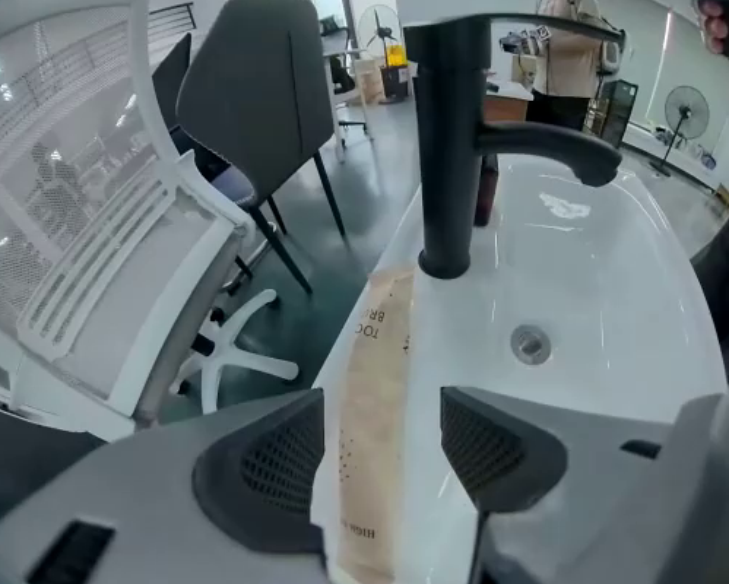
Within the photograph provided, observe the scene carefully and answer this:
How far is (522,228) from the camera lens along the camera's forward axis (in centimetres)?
27.5

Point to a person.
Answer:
(561,38)

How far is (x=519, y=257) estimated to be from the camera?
0.277m

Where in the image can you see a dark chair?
[254, 89]

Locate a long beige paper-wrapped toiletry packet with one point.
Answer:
(370, 396)

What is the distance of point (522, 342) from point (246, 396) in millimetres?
716

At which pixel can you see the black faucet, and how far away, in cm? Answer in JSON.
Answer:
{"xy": [446, 132], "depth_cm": 9.6}

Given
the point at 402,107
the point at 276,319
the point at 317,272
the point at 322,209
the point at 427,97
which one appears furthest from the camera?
the point at 402,107

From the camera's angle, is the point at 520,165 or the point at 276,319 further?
the point at 276,319

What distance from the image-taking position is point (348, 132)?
1.994 m

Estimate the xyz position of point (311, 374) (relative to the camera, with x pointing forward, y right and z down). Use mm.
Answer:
(618, -154, 240)

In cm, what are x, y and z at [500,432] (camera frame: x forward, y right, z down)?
(5.1, 3.9, 4.2)

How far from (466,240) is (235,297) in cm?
94.6

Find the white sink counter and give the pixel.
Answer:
[627,281]

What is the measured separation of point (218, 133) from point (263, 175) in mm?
130

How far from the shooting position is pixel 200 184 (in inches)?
14.20

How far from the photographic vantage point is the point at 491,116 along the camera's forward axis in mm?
849

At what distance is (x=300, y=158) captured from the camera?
519mm

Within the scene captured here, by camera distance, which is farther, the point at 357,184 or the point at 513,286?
the point at 357,184

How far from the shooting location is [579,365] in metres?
0.210

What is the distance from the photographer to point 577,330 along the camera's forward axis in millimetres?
231

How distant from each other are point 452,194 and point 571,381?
288 millimetres
